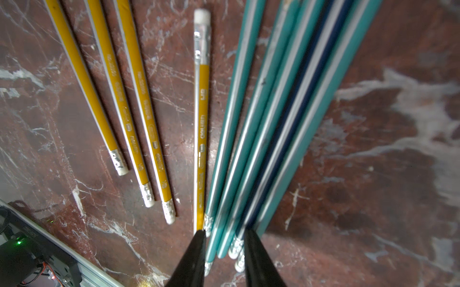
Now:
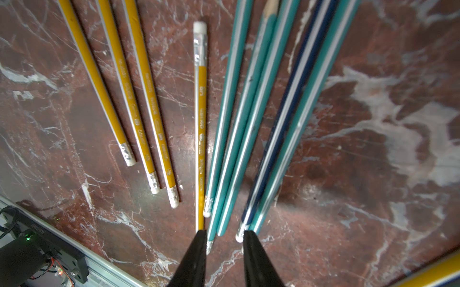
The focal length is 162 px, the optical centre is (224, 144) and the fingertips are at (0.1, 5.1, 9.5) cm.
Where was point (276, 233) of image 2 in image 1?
[285, 259]
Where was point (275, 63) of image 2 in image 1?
[296, 62]
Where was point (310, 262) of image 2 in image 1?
out of view
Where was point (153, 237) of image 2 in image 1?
[148, 251]
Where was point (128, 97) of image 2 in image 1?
[118, 99]
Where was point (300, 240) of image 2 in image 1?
[313, 269]
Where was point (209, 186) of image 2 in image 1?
[210, 202]
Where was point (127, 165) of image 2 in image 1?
[119, 174]
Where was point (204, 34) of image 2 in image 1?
[208, 25]
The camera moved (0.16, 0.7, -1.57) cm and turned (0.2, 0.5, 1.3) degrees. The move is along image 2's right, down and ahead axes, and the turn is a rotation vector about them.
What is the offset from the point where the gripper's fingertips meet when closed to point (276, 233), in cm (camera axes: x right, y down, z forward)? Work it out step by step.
Same point in image 1: (285, 259)
Lens distortion: small
With the camera's turn undone = (285, 259) rotated by (-0.2, -0.5, -1.3) degrees = (286, 258)
Shift in y = 258 - 233 = 25 px
Pixels from centre = 258 - 144 = 114 px
Depth = (focal length · move down - pixels from centre · move ahead) / shift = (162 · 0.7 - 114 · (-1.57)) / 25 = (113.4 - (-178.98)) / 25 = 292.38 / 25 = 11.7 cm
Right of the camera ≈ 3.7 cm
Down from the camera ≈ 6.0 cm
From the fingertips = (right, down, depth) - fingertips = (3.7, 6.0, 11.7) - (0.1, 5.1, 9.5) = (3.6, 0.9, 2.2) cm
Between the fingers? no
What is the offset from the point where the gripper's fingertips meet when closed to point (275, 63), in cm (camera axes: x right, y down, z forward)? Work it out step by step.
Same point in image 1: (296, 62)
Lens distortion: small
With the camera's turn undone = (296, 62) rotated by (-0.2, -0.5, -1.3) degrees = (292, 61)
Shift in x = 292 - 275 = 17 px
Pixels from centre = 292 - 224 = 68 px
Depth = (focal length · move right - pixels from centre · move ahead) / shift = (162 · 0.16 - 68 · (-1.57)) / 17 = (25.92 - (-106.76)) / 17 = 132.68 / 17 = 7.8 cm
Right of the camera ≈ 2.5 cm
Down from the camera ≈ -3.6 cm
From the fingertips = (right, down, depth) - fingertips = (2.5, -3.6, 7.8) - (0.1, 5.1, 9.5) = (2.4, -8.7, -1.7) cm
Between the fingers? no
